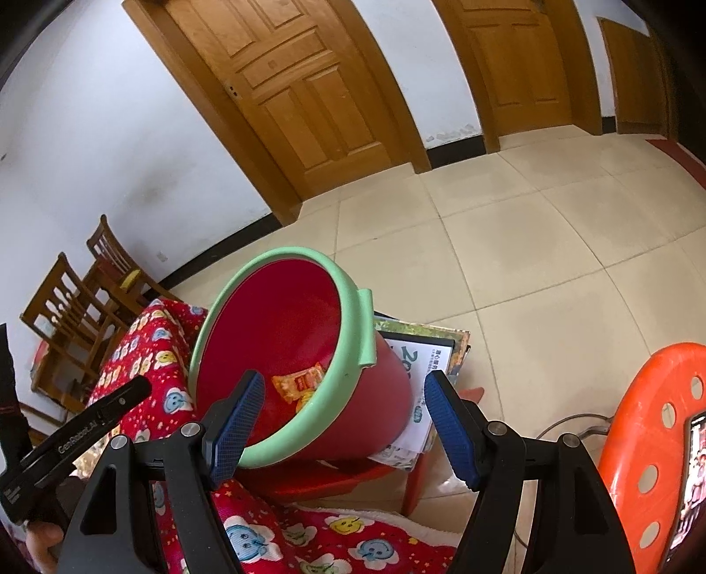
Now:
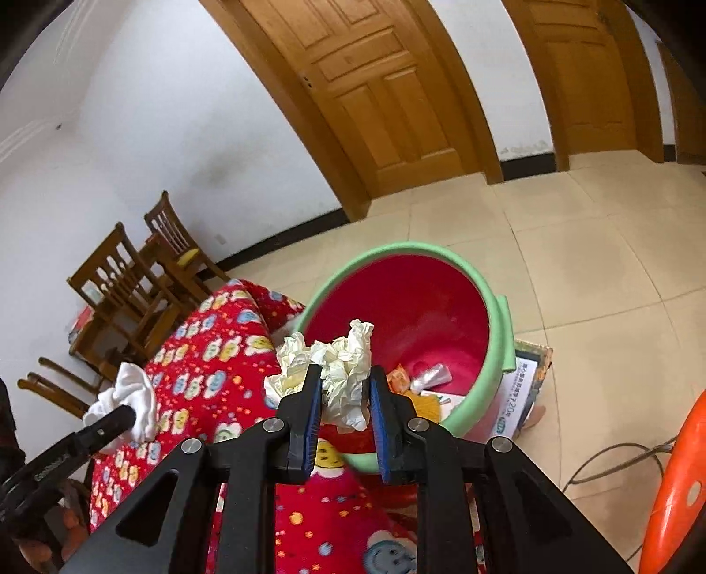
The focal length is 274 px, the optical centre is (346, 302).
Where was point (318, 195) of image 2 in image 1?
[248, 202]
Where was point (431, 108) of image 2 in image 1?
[355, 104]
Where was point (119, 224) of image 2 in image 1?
[62, 254]
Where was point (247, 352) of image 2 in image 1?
[155, 366]
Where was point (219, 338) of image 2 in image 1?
[140, 357]
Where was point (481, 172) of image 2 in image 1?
[409, 162]
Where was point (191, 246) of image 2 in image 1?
[132, 268]
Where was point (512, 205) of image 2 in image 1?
[439, 192]
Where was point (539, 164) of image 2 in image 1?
[468, 148]
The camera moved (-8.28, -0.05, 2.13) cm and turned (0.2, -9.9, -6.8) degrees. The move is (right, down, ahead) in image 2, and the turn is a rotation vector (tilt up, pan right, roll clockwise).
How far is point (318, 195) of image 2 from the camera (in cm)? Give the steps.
In image 1: (248, 202)
Lens distortion: too large to triangulate
Depth ~ 162.5 cm
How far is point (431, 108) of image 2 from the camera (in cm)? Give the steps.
In image 1: (355, 104)
Lens distortion: too large to triangulate
Depth ~ 120.7 cm
